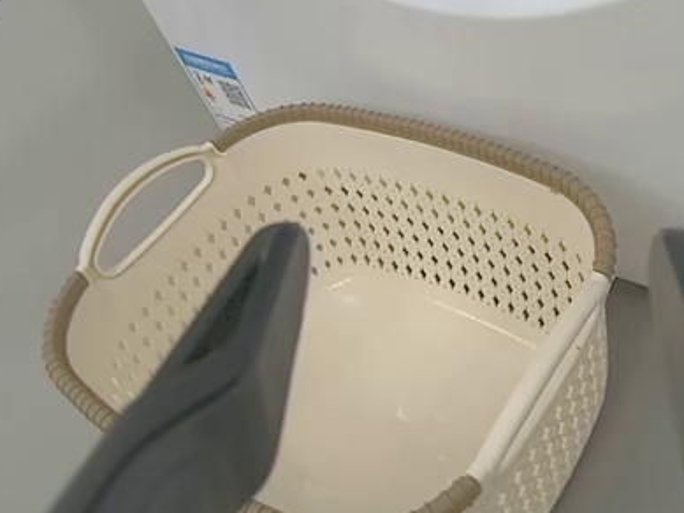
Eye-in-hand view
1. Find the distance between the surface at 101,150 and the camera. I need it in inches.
32 inches
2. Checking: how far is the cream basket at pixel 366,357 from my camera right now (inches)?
22 inches
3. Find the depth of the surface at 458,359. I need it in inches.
21 inches
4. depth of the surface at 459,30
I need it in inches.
16 inches
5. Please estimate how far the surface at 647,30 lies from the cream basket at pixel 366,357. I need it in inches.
12 inches
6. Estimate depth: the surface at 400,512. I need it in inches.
19 inches
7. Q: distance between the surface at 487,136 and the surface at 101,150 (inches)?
18 inches
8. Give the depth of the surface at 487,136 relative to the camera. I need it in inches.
18 inches
